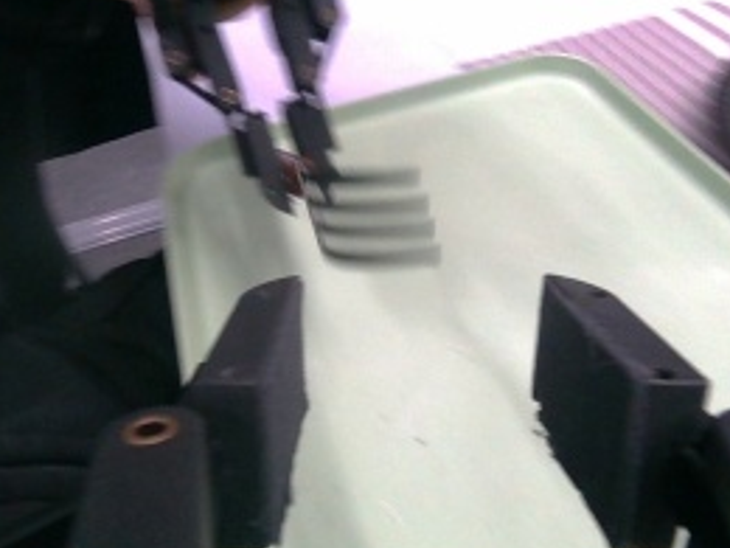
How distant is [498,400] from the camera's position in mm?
236

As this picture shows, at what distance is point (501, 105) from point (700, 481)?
329 millimetres

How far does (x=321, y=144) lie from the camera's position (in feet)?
0.745

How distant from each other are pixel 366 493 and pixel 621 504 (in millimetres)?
153

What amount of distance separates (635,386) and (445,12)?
442 mm

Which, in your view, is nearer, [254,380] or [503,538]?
[254,380]

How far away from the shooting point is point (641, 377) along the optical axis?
0.233ft

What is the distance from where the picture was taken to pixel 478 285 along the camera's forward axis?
10.86 inches

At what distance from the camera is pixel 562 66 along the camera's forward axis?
379 millimetres

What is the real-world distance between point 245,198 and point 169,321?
97 mm

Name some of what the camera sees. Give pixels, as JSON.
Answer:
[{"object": "tines", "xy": [377, 214]}]

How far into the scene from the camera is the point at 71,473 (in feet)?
0.687

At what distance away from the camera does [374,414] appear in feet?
0.779

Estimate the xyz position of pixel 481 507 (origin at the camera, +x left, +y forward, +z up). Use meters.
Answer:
(-0.040, 0.208, -0.081)

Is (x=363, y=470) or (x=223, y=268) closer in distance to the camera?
(x=363, y=470)

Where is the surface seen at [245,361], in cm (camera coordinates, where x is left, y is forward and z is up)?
(1.5, 7.7, -1.1)

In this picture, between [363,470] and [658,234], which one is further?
[658,234]

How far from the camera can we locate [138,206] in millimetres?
1328
